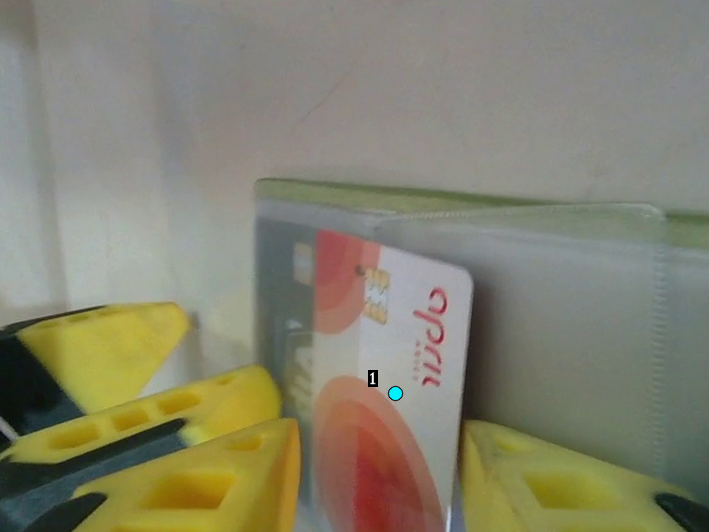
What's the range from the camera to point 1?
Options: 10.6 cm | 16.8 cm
10.6 cm
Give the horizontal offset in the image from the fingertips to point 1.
0.3 cm to the right
